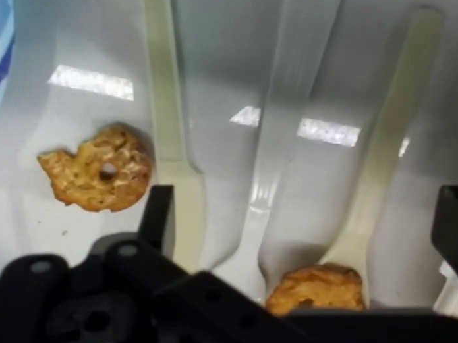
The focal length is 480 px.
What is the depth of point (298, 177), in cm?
18.4
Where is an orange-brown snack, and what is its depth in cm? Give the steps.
Position in the image: (323, 285)
Edge pixels: (273, 292), (361, 286)
Size in pixels = √((361 − 273)² + (292 − 286)²) = 88 px
True size ≈ 3.6 cm
Distance = focal length × true size / size in pixels = 480 × 3.6 / 88 = 19.6 cm
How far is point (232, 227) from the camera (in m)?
0.194
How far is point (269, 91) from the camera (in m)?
0.169
